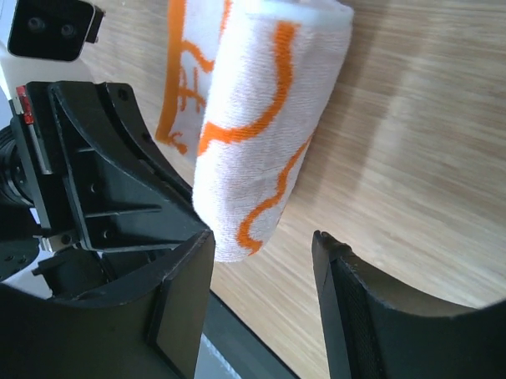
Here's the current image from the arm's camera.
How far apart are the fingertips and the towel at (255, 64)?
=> ~7.4 cm
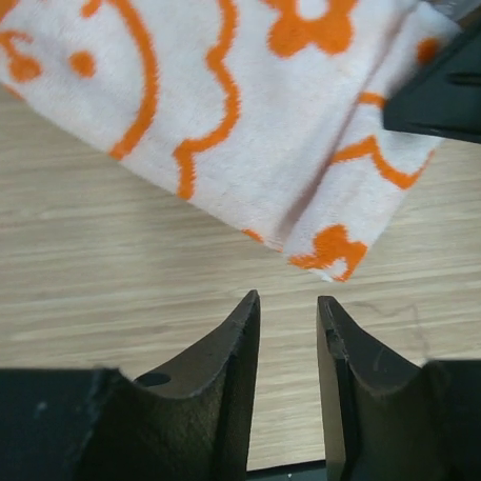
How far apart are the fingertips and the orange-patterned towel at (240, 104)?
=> ~10.0 cm
